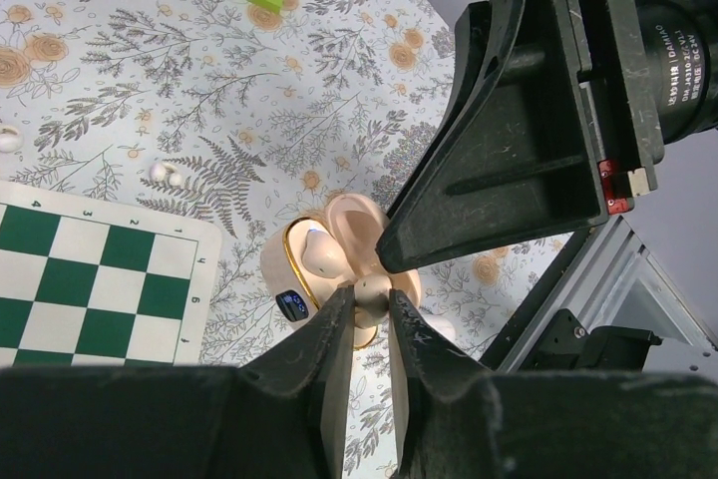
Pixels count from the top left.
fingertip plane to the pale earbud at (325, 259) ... 1.1 centimetres
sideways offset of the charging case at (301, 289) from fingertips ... left by 2.4 centimetres
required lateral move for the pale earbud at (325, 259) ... left
